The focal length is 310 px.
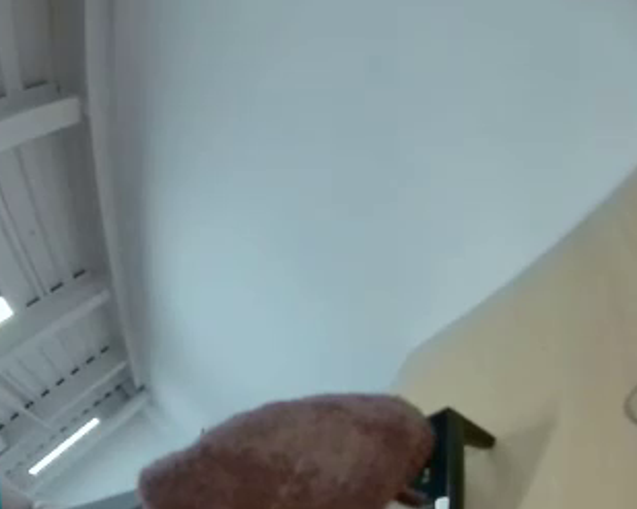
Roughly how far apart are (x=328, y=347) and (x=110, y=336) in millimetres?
3442

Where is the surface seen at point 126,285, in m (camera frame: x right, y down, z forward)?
(-1.640, 0.202, 2.372)

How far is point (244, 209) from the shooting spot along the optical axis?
4.182 ft

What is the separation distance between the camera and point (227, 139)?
1.157 m

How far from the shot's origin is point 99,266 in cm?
227.1

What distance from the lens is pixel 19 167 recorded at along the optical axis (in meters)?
1.394

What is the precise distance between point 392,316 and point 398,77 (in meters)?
0.725

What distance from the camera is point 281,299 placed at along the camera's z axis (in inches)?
54.81

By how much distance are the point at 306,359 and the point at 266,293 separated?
1.266ft

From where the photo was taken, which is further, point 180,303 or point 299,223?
point 180,303

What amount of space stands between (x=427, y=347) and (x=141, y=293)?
2.215m

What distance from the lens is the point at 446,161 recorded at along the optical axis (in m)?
0.820

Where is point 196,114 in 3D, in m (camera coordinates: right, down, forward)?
(-0.445, -0.572, 1.175)

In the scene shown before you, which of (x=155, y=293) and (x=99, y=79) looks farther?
(x=155, y=293)

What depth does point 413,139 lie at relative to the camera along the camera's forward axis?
84.1cm

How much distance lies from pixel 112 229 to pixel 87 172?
1.573 ft

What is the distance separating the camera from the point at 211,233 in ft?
4.784

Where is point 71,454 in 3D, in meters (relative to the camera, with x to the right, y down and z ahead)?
(-3.611, 2.845, 3.005)

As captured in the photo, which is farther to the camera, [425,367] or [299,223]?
[299,223]

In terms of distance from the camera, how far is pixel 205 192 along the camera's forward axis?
1.350 m

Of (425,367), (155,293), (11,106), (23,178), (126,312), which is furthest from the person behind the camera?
(126,312)

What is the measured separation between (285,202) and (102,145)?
1175 millimetres

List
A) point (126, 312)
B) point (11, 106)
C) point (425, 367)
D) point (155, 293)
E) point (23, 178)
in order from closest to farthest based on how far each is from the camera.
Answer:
point (425, 367), point (11, 106), point (23, 178), point (155, 293), point (126, 312)
